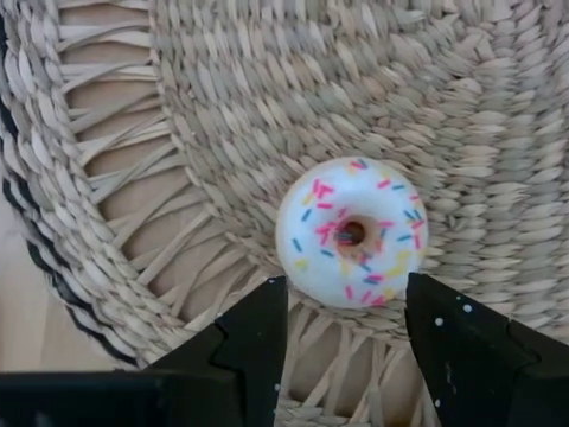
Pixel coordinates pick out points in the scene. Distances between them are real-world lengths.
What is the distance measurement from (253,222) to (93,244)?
56mm

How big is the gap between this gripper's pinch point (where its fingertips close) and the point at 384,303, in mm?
26

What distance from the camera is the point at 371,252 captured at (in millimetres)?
112

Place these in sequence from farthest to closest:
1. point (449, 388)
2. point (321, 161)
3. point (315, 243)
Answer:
point (321, 161)
point (315, 243)
point (449, 388)

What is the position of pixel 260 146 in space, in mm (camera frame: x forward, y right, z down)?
(133, -8, -23)

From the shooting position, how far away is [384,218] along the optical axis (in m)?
0.110

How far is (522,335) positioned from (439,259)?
62mm

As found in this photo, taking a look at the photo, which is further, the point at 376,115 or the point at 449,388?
the point at 376,115

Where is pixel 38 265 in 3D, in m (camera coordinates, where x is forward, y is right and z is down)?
(0.140, -0.087, 0.018)

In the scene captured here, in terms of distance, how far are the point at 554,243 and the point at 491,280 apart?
0.024 m

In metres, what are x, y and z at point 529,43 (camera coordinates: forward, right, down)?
(0.125, 0.083, -0.058)

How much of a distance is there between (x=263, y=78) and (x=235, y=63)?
0.038ft

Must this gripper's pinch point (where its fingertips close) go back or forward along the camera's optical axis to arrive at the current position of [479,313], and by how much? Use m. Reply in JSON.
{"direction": "back", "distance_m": 0.034}

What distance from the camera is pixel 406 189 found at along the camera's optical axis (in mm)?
111

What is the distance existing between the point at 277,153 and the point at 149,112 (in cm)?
4.9

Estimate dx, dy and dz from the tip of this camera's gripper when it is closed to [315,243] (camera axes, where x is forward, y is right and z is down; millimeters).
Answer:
(2, -8, -12)

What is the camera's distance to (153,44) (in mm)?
139

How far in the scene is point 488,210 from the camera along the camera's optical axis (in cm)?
12.4

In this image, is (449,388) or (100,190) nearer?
(449,388)

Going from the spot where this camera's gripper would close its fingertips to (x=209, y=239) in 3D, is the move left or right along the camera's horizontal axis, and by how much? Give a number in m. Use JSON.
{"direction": "left", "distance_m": 0.043}

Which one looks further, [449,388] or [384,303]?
[384,303]

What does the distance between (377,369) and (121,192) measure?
10.8 cm

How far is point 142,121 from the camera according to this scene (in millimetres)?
138

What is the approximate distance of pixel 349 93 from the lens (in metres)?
0.131

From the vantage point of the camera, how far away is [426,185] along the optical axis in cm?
12.6

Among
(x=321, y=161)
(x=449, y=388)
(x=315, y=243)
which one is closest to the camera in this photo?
(x=449, y=388)

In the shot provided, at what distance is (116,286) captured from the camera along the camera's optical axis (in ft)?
0.436
